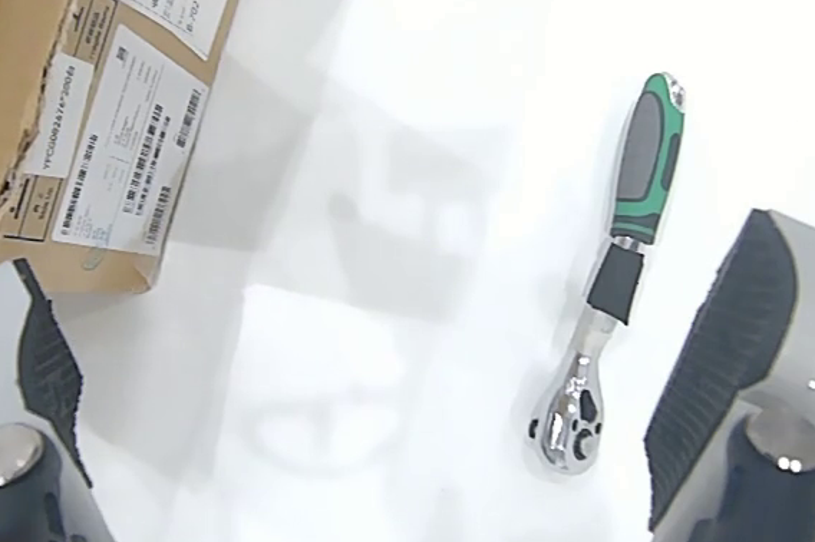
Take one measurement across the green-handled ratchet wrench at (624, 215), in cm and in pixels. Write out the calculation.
True size ~ 20.3 cm
Endpoints: (554, 471), (664, 73)
Apparent size = sqrt((664 - 554)**2 + (471 - 73)**2) = 413 px
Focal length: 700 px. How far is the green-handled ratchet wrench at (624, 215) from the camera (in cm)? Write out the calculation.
Depth = focal length * true size / apparent size = 700 * 20.3 / 413 = 34.4 cm
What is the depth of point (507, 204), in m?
0.369
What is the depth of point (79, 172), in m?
0.300
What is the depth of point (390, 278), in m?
0.373
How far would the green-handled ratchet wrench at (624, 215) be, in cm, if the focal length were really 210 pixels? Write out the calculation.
Depth = focal length * true size / apparent size = 210 * 20.3 / 413 = 10.3 cm
